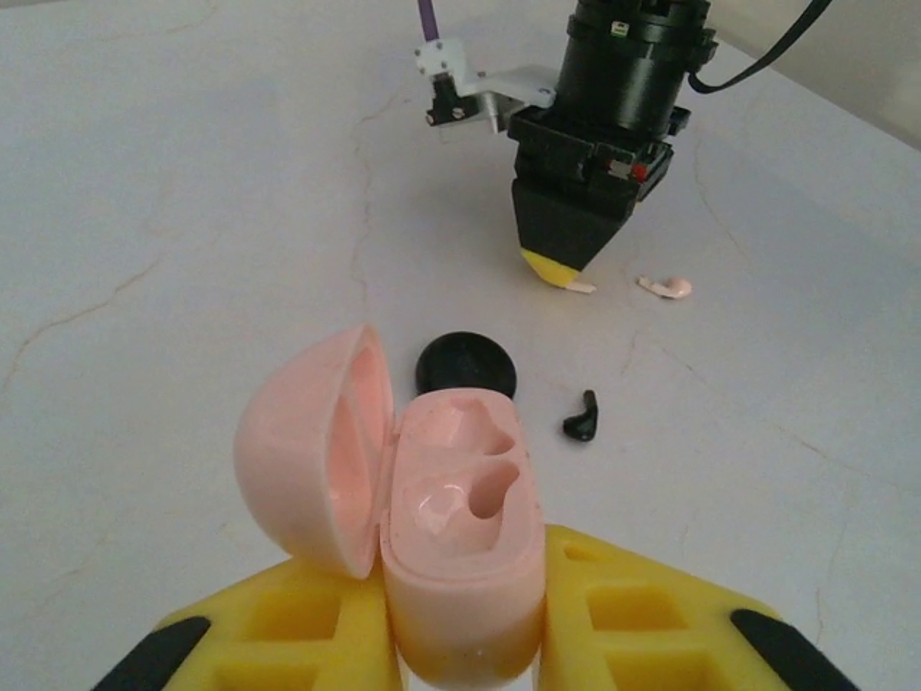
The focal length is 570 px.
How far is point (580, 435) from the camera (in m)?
0.272
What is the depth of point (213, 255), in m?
0.304
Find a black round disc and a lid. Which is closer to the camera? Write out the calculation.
Black round disc: at (458, 360), depth: about 27.1 cm
Lid: at (314, 431), depth: about 6.5 cm
Depths: 6.5 < 27.1
Answer: lid
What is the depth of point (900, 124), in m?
0.597
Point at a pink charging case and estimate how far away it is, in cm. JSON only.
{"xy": [340, 481], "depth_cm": 7.0}
